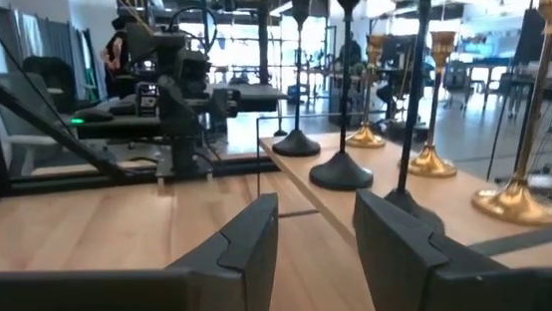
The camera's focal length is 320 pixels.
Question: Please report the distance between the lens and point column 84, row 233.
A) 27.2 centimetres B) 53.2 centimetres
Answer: B

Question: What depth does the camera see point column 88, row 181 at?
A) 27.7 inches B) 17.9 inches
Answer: A

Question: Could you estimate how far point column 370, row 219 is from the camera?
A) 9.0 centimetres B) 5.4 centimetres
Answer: A

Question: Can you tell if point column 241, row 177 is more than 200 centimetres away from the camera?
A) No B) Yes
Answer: A

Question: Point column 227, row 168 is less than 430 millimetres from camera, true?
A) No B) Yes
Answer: A

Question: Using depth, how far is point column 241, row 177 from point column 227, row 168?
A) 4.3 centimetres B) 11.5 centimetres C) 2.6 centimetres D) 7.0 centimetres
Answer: A

